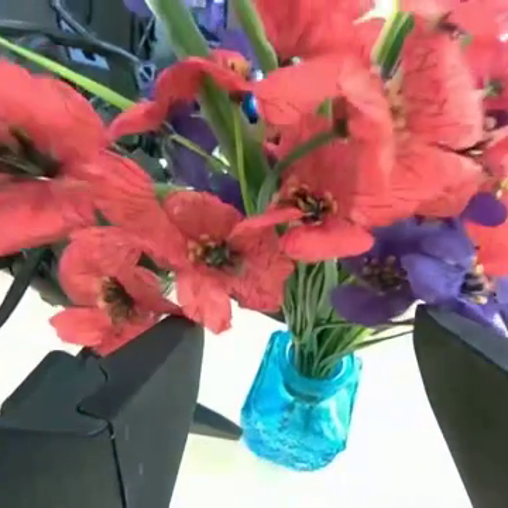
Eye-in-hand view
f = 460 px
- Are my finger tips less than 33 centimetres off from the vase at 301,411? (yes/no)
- yes
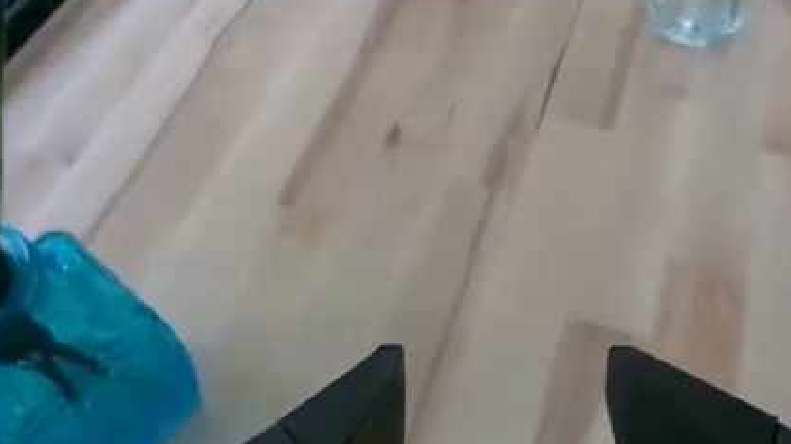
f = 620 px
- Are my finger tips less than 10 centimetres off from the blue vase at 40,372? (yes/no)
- no
